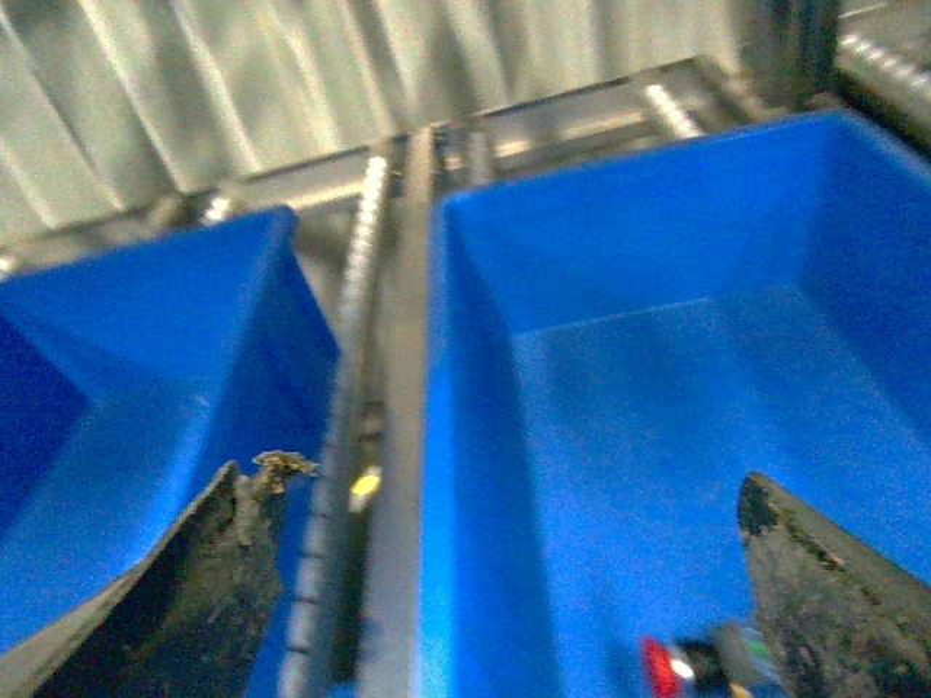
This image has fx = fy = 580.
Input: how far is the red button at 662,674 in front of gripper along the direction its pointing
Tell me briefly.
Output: About 11 centimeters.
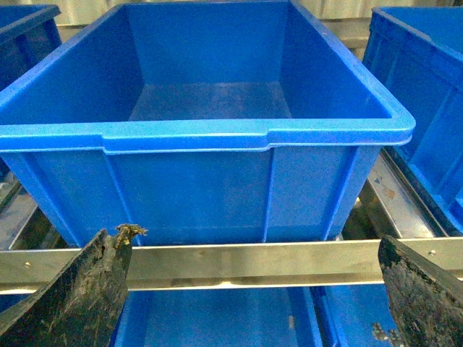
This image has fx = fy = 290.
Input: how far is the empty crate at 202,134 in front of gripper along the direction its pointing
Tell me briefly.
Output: About 11 centimeters.
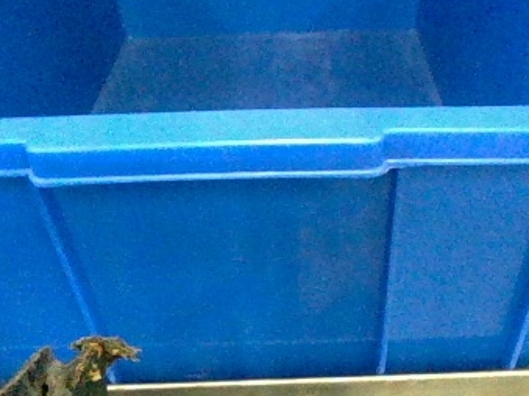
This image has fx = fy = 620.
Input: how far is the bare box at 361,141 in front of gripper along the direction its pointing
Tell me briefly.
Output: About 12 centimeters.
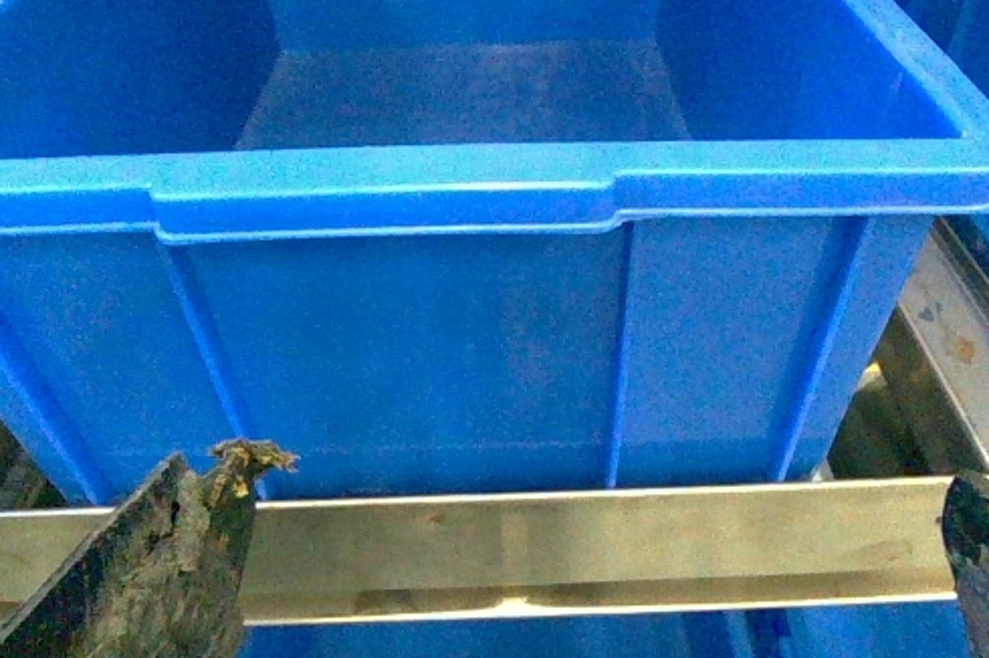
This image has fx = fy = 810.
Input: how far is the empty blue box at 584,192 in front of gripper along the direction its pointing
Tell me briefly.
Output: About 12 centimeters.
